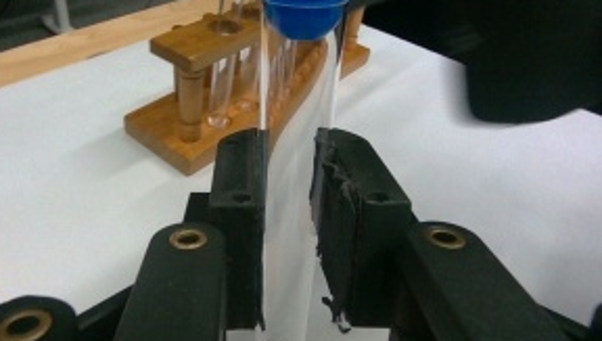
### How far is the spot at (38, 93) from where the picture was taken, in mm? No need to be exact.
About 338 mm.

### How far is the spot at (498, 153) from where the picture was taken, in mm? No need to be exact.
About 369 mm.

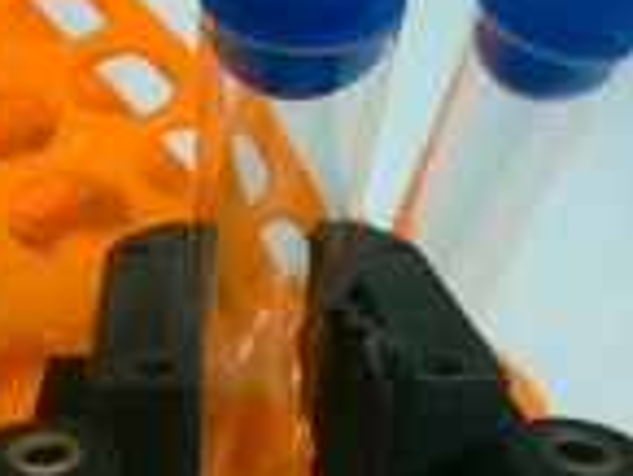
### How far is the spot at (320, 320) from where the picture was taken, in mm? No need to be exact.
About 84 mm.

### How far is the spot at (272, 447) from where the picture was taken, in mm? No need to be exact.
About 90 mm.

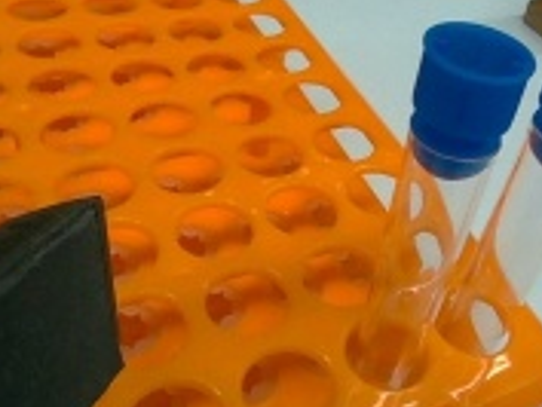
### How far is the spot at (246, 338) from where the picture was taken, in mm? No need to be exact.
About 140 mm.

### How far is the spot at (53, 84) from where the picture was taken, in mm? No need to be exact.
About 205 mm.

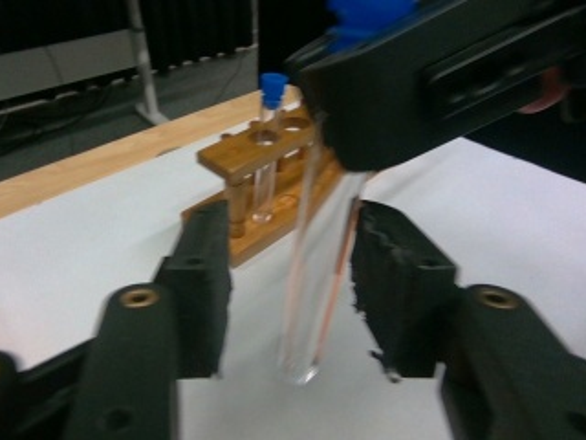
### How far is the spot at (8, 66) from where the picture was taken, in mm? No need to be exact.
About 1338 mm.

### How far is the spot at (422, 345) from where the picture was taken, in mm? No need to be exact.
About 82 mm.

